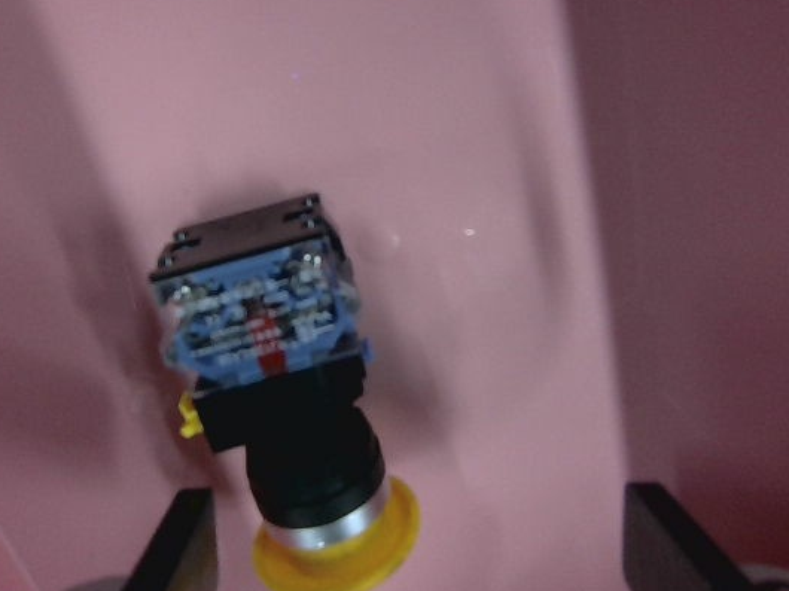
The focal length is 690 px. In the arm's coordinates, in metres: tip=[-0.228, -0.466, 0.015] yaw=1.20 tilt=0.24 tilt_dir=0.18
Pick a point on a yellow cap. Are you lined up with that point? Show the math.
Yellow cap: pixel (346, 570)
Spot straight below the gripper: (414, 503)
Gap right in the image ≈ -0.018 m
Gap up in the image ≈ -0.001 m
Image right, in the arm's axes = (cos(yaw), sin(yaw)) = (cos(1.20), sin(1.20)) = (0.362, 0.932)
Image up, in the arm's axes = (-sin(yaw), cos(yaw)) = (-0.932, 0.362)
Move = gap right · image right + gap up · image up = -0.018 · (0.362, 0.932) + (-0.001) · (-0.932, 0.362) = (-0.006, -0.017) m
Goal = tip + move = (-0.228, -0.466) + (-0.006, -0.017) = (-0.234, -0.483) m
Distance to move = √((-0.006)² + (-0.017)²) = 0.018 m
Lined up (within 0.02 m)? 0.018 < 0.02, so yes
